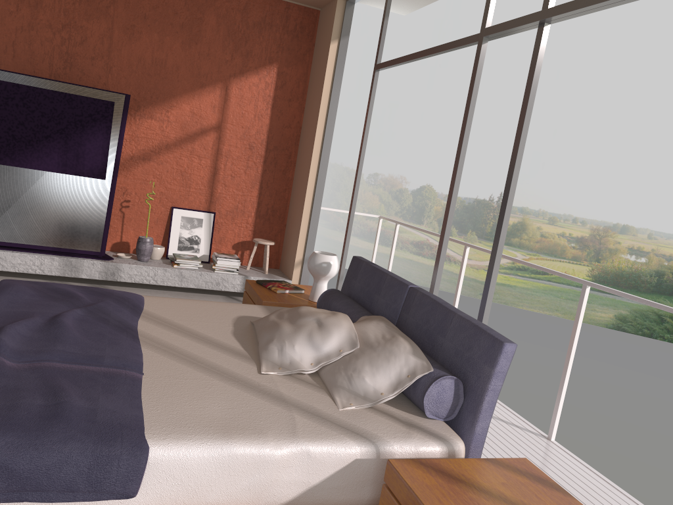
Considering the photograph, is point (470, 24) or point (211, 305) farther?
point (470, 24)

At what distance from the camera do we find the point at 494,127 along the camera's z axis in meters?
21.5

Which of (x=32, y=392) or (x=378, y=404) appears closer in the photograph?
(x=32, y=392)

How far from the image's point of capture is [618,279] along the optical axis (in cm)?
2046

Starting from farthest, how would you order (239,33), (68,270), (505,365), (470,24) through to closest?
1. (470,24)
2. (239,33)
3. (68,270)
4. (505,365)

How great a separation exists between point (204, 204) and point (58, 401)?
180 inches

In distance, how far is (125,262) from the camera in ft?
18.6

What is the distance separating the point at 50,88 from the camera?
17.3ft

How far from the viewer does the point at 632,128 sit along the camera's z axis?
65.6 ft

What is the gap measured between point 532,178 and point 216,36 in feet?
57.0

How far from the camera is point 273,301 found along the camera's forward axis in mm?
3837

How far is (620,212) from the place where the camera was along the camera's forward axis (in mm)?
20292

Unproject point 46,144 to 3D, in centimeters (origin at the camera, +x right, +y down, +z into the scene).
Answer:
(-264, -98, 530)

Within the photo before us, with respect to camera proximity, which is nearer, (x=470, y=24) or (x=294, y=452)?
(x=294, y=452)

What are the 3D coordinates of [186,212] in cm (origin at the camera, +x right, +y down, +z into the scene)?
(-159, -43, 621)

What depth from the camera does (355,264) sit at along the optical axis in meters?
3.69

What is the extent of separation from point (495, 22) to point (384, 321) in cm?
2119

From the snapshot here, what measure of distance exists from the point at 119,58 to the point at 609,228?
1883 cm

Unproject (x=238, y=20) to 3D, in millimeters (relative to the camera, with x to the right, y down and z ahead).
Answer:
(-1018, -2408, 6041)

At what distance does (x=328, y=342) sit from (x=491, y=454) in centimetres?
132

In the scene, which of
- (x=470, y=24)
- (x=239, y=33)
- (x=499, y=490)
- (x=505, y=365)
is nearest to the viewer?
(x=499, y=490)

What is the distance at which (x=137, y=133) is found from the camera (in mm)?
5927

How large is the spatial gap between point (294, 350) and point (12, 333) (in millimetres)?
1140
